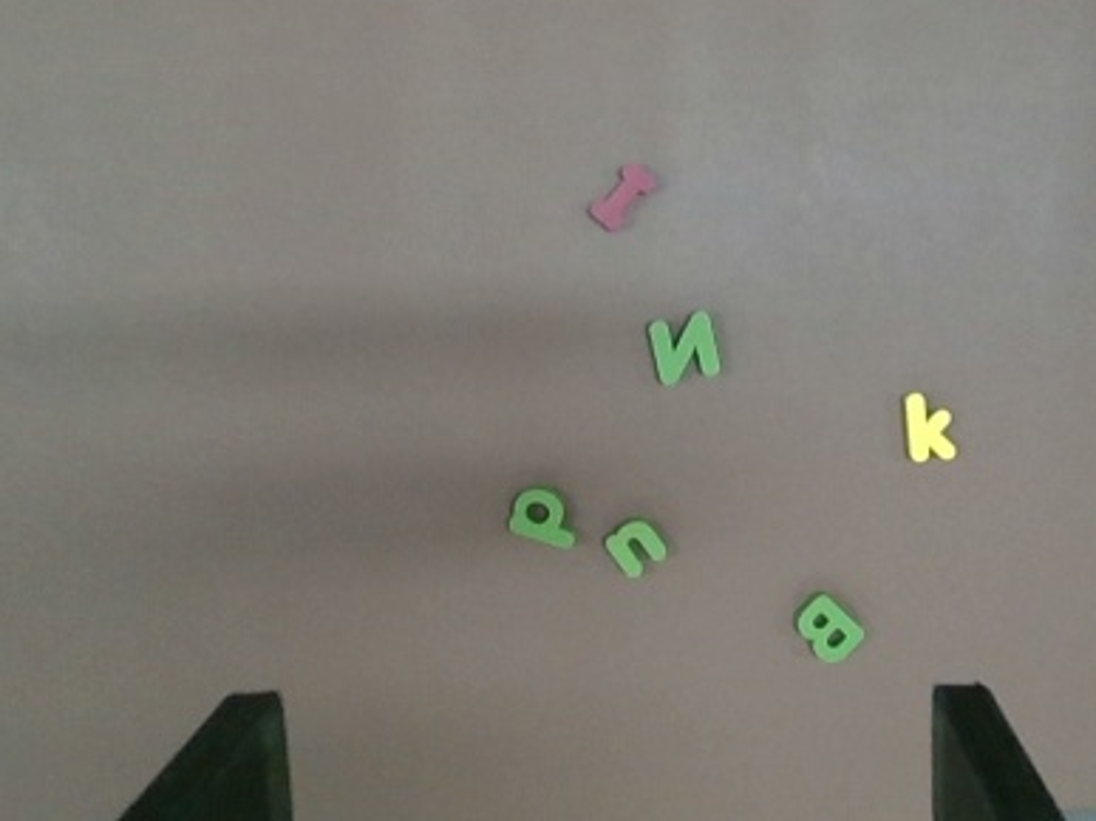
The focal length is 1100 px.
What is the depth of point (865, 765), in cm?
54.4
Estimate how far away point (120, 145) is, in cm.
52.1
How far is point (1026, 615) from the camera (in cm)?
54.3
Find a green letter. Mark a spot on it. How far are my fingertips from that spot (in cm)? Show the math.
Where the fingertips would meet: at (614, 703), depth ~ 16.4 cm
Green letter: at (834, 632), depth ~ 53.3 cm
Forward = object depth - fingertip depth = 53.3 - 16.4 = 36.9 cm
Right of the fingertips ~ 8.3 cm
Down from the fingertips ~ 10.0 cm
Distance = sqrt(forward**2 + right**2 + down**2) = sqrt(36.9**2 + 8.3**2 + 10.0**2) = 39.1 cm
